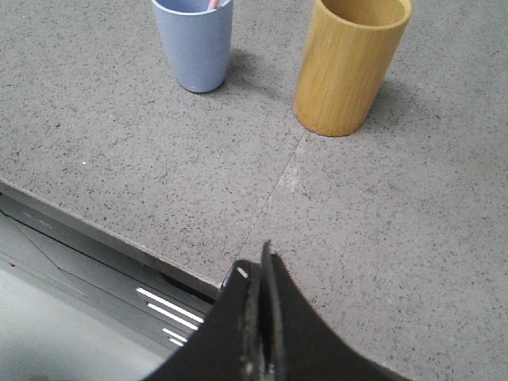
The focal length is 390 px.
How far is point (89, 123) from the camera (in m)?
0.411
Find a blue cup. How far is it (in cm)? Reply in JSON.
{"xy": [194, 32], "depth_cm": 36.1}
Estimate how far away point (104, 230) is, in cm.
34.3
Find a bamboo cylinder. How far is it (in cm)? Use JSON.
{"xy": [353, 35], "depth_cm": 31.2}
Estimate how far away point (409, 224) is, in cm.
35.9
